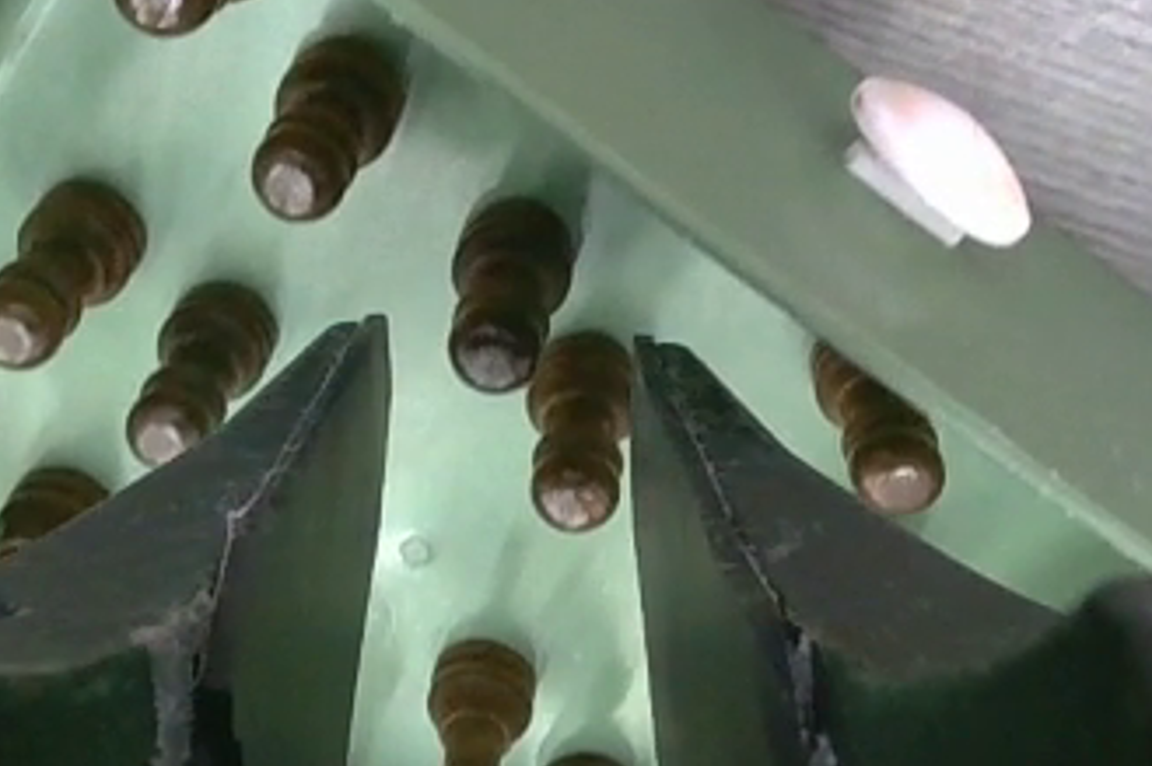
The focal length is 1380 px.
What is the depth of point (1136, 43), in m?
0.16
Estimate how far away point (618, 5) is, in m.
0.13
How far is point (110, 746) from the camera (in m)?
0.05
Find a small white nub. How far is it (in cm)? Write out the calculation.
Position in the image: (929, 162)
Endpoints: (853, 99), (1024, 232)
Size in the image = √((1024 − 853)² + (232 − 99)²) = 217 px
Real size ≈ 2.0 cm
Depth = focal length × real size / size in the image = 1380 × 2.0 / 217 = 12.7 cm
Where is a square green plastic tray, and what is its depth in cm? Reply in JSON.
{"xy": [604, 75], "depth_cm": 10.9}
